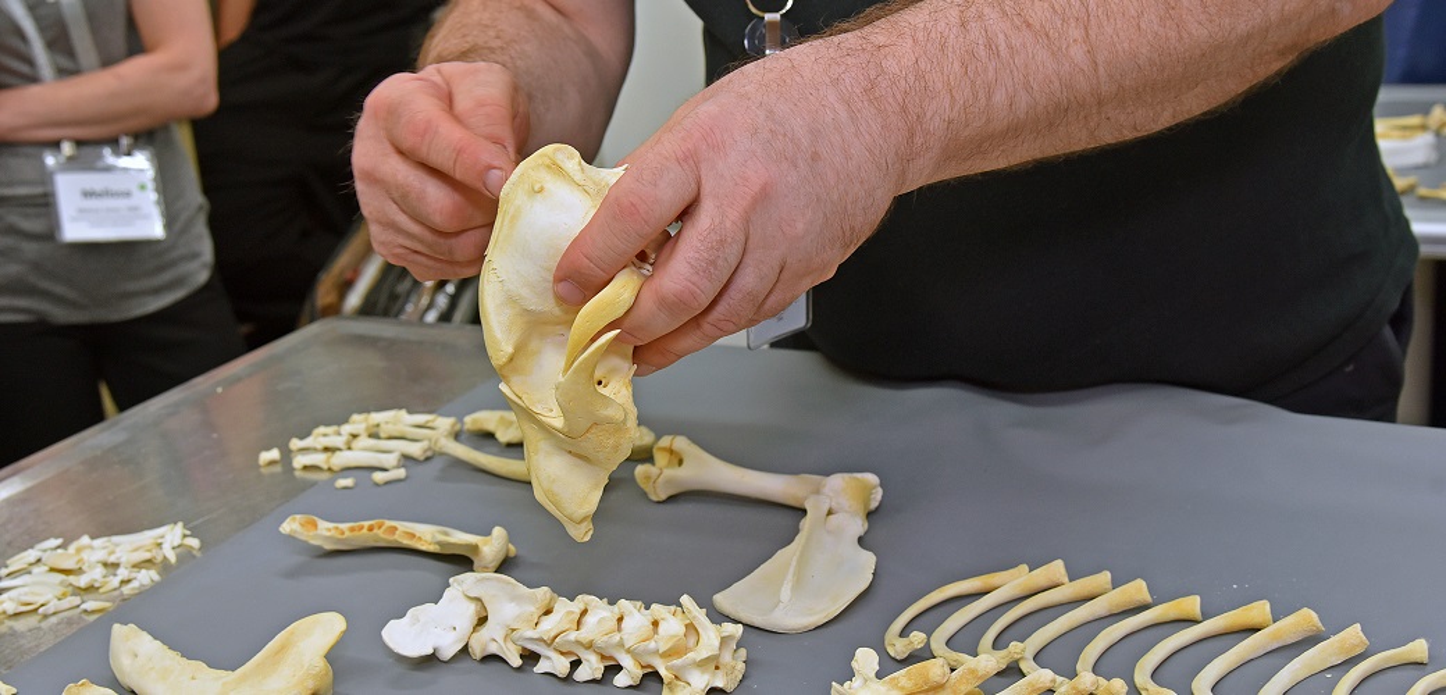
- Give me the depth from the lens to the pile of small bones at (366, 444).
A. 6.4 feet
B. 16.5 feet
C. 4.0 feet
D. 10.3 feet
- C
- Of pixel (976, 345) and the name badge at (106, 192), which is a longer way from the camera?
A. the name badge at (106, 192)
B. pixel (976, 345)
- A
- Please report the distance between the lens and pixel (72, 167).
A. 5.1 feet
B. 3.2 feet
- A
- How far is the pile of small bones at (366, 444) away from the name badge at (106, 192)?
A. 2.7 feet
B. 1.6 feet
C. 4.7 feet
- B
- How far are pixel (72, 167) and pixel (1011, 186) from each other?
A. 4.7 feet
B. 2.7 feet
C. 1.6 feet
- B
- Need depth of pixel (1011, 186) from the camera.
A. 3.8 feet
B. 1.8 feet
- A
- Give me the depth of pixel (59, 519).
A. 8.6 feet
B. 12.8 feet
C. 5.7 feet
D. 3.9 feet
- D
